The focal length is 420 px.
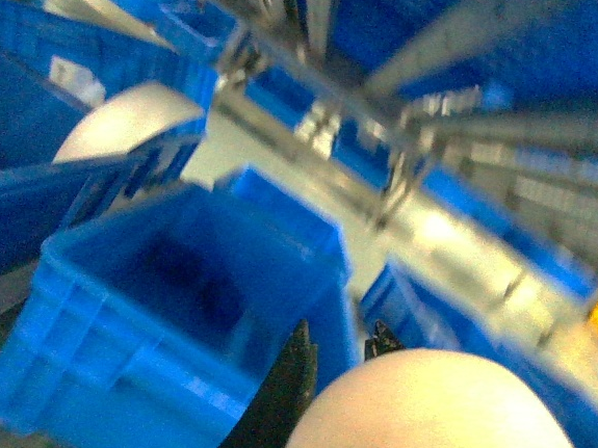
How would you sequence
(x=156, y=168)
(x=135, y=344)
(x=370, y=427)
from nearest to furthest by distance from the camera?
(x=370, y=427), (x=135, y=344), (x=156, y=168)

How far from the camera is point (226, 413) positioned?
0.32m

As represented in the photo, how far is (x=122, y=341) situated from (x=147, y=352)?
0.02m

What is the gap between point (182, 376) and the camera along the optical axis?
0.32 meters

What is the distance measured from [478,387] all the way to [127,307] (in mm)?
279

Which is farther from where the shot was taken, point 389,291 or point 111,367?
point 389,291

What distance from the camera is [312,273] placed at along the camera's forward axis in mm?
714

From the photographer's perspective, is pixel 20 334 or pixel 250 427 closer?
pixel 250 427

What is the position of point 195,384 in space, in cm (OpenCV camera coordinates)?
(-7.9, 12.2, 31.7)

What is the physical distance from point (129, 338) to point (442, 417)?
0.29 metres

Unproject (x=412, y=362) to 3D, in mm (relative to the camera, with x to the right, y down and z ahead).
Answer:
(24, 29, 86)

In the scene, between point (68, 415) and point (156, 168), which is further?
point (156, 168)

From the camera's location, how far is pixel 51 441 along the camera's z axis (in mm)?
309

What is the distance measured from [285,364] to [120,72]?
35.01 inches

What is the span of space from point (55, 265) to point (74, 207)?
272mm

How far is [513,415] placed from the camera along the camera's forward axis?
0.07 meters

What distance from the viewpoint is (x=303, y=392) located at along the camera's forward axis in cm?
8.2

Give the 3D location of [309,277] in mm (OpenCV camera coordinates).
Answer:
(19, 91, 718)

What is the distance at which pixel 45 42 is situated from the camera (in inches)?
30.74

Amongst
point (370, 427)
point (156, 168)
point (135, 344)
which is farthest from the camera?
point (156, 168)

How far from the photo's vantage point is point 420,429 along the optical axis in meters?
0.07

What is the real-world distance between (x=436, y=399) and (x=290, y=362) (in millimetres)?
29

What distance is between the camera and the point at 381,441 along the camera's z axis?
2.72 inches
